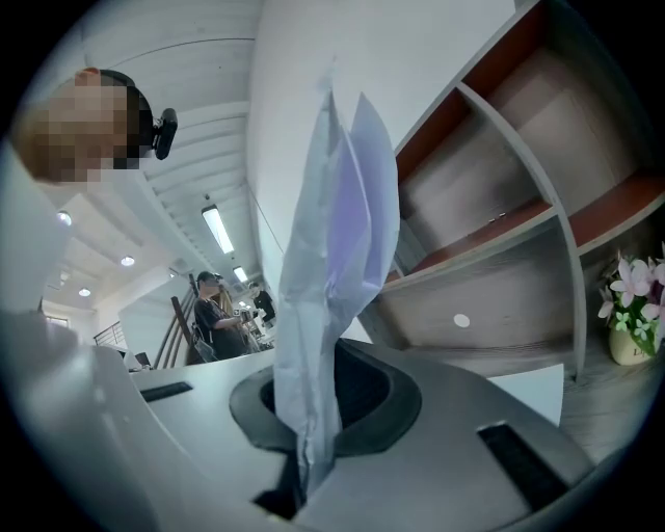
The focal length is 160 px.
Input: How far does the camera sit from the spot at (391, 333)? I need it in inches.
Output: Close to 24.5 inches.
Input: Assess if the spot at (243, 197) is at a larger distance from the camera than the spot at (403, 231). Yes or no?
Output: Yes.
Input: What's the distance to the spot at (424, 194) from the camera position? I need it in inches.
Output: Roughly 13.6 inches from the viewpoint.
